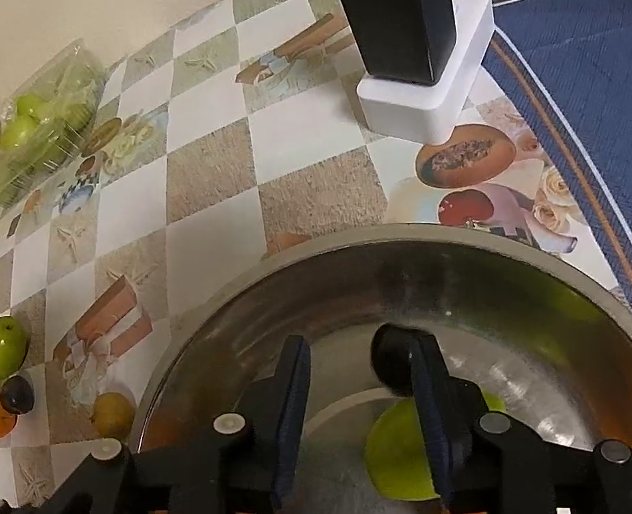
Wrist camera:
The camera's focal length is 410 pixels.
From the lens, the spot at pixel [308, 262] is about 165 mm away.
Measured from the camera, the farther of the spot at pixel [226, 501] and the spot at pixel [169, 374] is the spot at pixel [169, 374].
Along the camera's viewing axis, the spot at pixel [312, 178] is 220 mm out.
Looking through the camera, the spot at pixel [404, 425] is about 126 mm away.
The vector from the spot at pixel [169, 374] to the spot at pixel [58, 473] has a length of 153 mm.
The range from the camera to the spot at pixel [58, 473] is 209 mm.
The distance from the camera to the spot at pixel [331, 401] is 170 mm.
